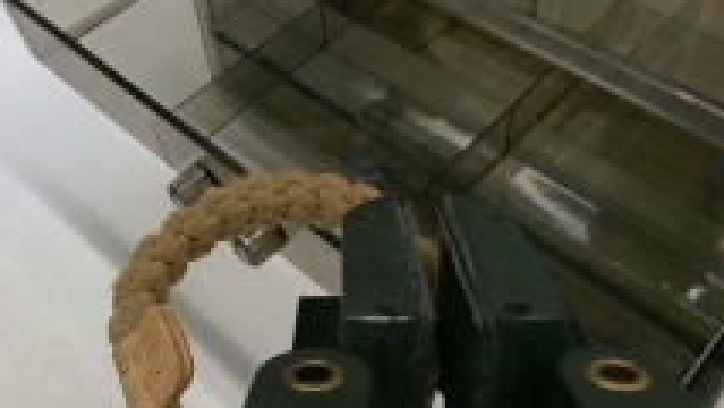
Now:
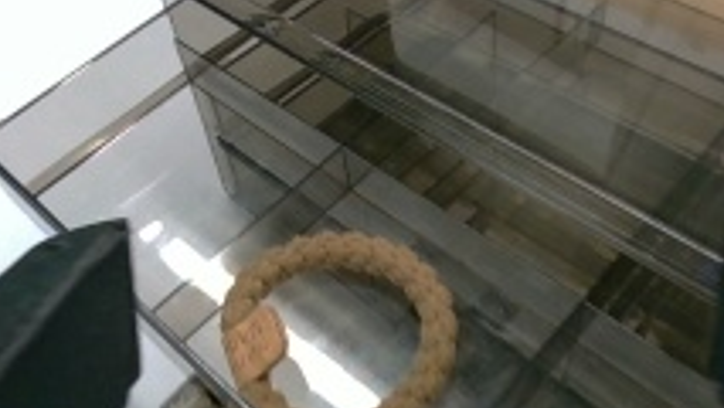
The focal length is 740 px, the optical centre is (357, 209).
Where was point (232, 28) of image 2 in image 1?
out of view
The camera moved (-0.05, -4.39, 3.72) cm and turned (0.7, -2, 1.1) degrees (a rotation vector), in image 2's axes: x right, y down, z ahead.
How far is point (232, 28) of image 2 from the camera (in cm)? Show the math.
Same point in image 1: out of view, so can't triangulate
Depth ~ 20.8 cm
